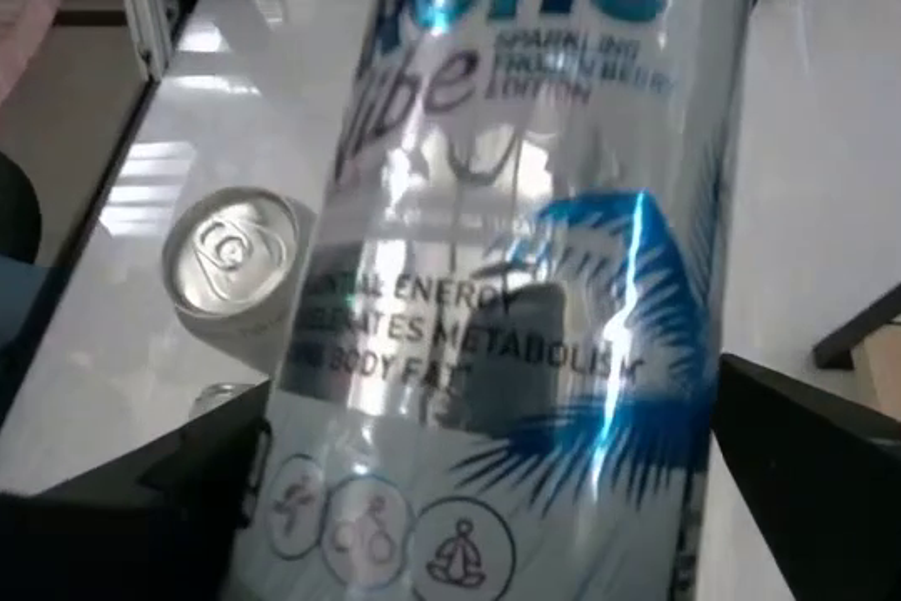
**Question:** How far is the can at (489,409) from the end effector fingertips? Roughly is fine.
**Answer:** 5 centimetres.

